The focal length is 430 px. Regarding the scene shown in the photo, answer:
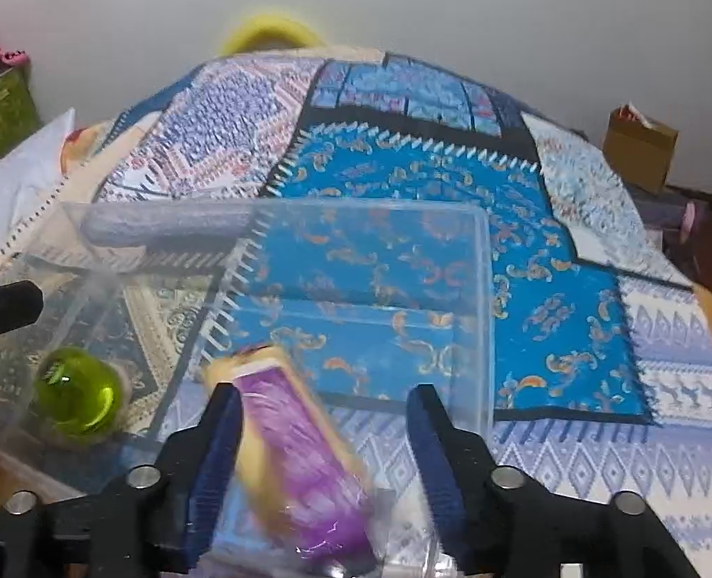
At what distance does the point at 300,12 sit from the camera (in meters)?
1.027

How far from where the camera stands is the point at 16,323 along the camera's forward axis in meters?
0.131

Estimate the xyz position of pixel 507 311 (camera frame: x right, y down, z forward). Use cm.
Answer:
(8.7, 1.3, 23.5)

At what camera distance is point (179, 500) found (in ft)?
0.225

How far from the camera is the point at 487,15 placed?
0.981m

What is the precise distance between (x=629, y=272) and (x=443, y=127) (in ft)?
0.694

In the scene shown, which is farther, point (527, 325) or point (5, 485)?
point (527, 325)

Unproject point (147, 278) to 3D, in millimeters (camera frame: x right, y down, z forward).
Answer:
(-146, -8, 277)

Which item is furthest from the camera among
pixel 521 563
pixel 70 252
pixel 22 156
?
pixel 22 156

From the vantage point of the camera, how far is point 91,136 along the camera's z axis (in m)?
0.587

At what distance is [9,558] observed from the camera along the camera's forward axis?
0.141 feet

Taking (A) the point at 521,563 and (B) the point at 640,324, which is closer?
(A) the point at 521,563

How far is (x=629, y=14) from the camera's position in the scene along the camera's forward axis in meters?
0.872

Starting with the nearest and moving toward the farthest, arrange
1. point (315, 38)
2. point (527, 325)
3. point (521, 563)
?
point (521, 563) < point (527, 325) < point (315, 38)

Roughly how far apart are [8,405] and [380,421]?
0.811 ft

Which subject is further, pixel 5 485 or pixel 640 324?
pixel 640 324

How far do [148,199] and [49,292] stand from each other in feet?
0.396

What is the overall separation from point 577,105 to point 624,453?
4.243 feet

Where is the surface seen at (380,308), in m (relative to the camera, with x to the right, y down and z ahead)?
(0.014, 0.011, 0.241)

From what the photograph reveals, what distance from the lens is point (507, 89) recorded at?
1.137 meters

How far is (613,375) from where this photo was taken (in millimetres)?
207

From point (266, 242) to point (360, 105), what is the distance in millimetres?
185

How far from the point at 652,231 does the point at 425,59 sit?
799mm
